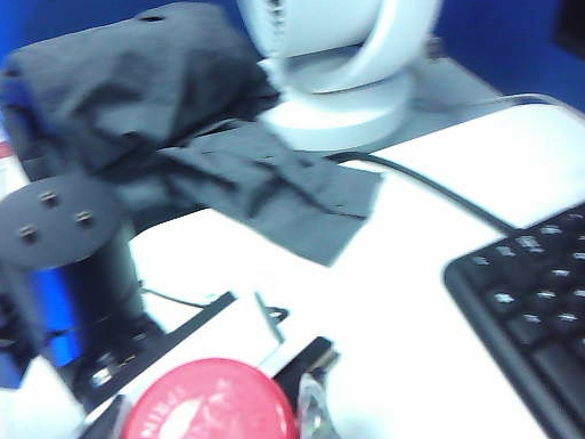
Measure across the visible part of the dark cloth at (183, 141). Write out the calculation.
True size ≈ 21.7 cm
Edge pixels: (168, 218), (210, 4)
Apparent size = √((210 - 168)² + (218 - 4)²) = 218 px
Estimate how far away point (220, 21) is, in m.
0.514
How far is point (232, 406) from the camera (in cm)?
9.3
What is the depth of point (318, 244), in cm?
41.3
